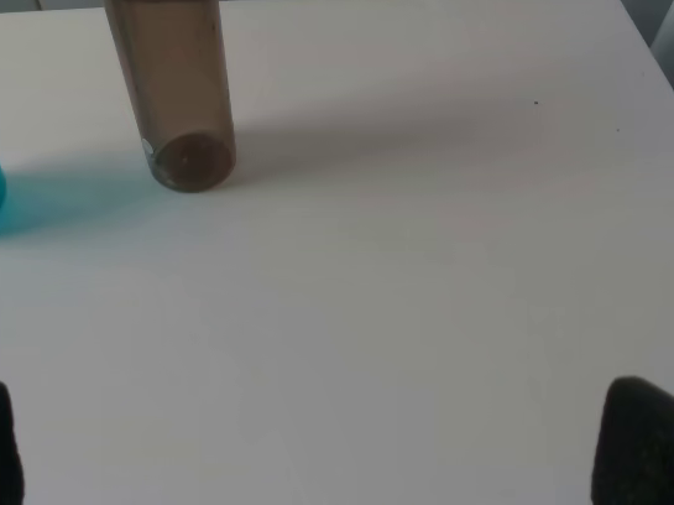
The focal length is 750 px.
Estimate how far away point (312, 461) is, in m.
0.374
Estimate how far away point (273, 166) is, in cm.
50.6
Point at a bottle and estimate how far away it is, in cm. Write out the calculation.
Pixel: (162, 52)
Opposite edges: (118, 55), (222, 42)
Span in pixels = √((222 - 118)² + (55 - 42)²) = 105 px
Real span ≈ 5.9 cm
Distance from the camera = focal length · real span / span in pixels = 750 · 5.9 / 105 = 42.1 cm
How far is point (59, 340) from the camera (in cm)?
42.3
